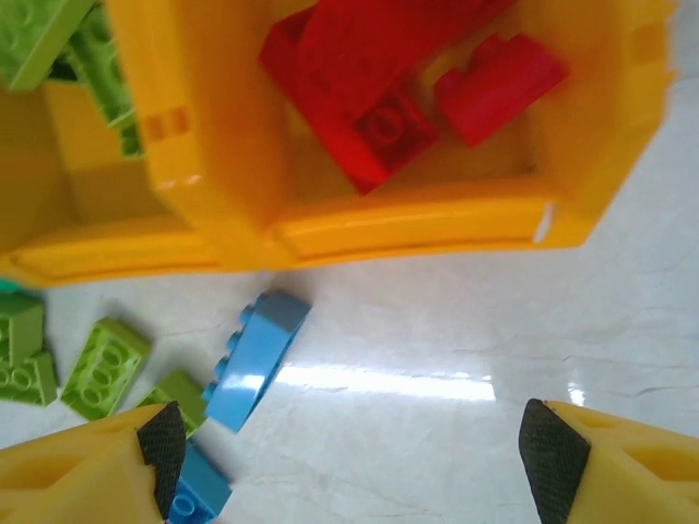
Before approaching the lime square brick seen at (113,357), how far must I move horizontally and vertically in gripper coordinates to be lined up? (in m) left 0.131 and down 0.080
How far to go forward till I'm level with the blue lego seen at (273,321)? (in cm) 8.6
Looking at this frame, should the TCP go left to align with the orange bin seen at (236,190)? Yes
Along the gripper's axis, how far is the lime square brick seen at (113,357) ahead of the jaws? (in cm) 12.2
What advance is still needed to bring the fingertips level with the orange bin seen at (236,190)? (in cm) 6.2
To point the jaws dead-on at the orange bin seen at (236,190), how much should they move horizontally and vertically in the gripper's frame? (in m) left 0.035 and up 0.034
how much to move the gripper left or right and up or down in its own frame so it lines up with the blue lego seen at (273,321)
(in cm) left 3.2 and down 3.1
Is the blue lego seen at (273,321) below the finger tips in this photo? No
